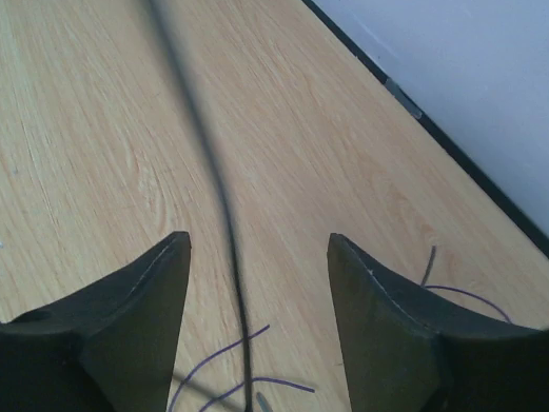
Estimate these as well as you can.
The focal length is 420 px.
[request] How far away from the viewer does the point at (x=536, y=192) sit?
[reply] Depth: 343 mm.
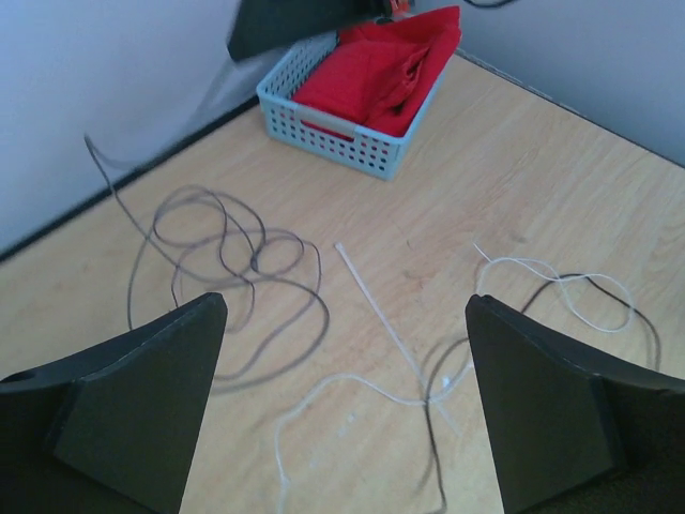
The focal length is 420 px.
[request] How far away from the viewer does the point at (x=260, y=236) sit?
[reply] Depth: 513 mm.
